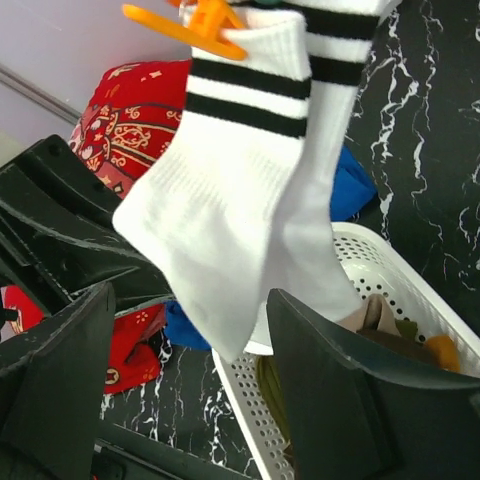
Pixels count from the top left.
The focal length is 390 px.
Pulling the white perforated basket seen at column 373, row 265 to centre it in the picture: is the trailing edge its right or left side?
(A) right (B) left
(A)
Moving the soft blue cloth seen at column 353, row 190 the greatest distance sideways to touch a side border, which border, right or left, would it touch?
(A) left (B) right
(A)
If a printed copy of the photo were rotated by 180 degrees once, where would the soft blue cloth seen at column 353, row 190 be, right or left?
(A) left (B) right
(A)
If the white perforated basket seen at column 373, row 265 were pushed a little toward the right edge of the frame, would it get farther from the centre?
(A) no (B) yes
(B)
